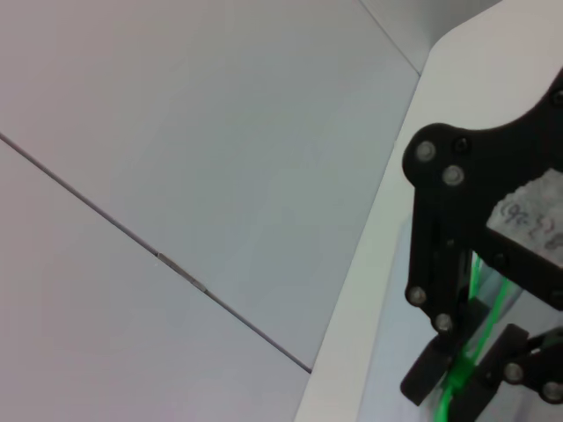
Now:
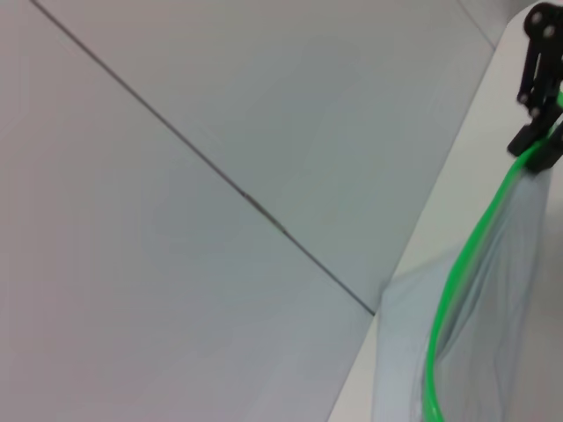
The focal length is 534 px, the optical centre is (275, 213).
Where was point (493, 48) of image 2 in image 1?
[418, 74]
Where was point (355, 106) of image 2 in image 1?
[279, 145]
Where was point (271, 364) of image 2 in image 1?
out of view
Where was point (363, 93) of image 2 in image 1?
[287, 130]
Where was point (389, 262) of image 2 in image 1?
[324, 310]
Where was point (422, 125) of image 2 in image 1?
[351, 159]
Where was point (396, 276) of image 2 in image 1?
[332, 325]
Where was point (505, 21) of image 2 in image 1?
[429, 46]
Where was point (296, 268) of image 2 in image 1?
[221, 331]
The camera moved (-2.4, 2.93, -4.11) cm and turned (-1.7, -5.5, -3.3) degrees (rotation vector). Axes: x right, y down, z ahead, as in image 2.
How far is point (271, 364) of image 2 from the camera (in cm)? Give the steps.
Match in image 1: out of view, so can't triangulate
Estimated depth ~ 42.4 cm
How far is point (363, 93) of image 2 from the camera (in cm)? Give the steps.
Match in image 1: (287, 130)
Lens distortion: small
With the camera's turn undone = (287, 130) rotated by (1.7, 5.5, 3.3) degrees = (344, 115)
Parallax in y = 115 - 93 = 22 px
Pixels from centre = 115 - 213 = -98 px
Depth = (focal length * move down - pixels from centre * move ahead) / parallax = (534 * 2.93 - (-98) * (-4.11)) / 22 = (1564.62 - 402.78) / 22 = 1161.84 / 22 = 52.8 cm
